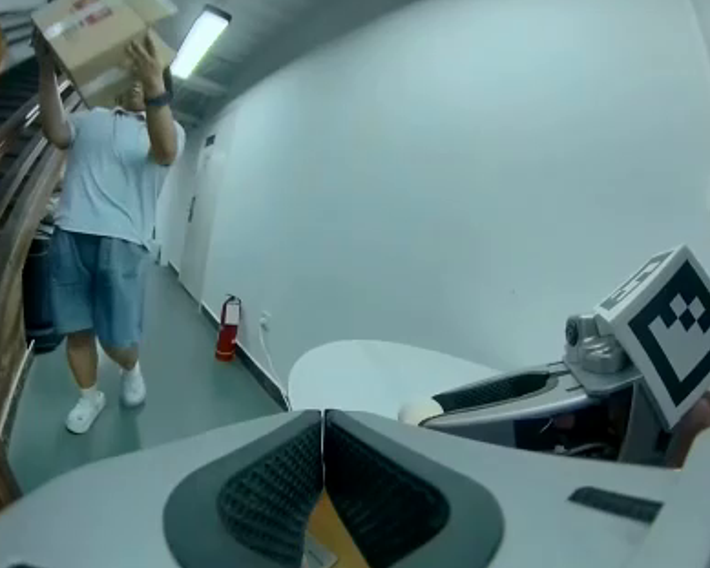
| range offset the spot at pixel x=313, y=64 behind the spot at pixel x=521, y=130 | 74.7 centimetres. |
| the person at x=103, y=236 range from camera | 71.3 centimetres. |
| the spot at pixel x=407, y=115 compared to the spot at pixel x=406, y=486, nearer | The spot at pixel x=406, y=486. |
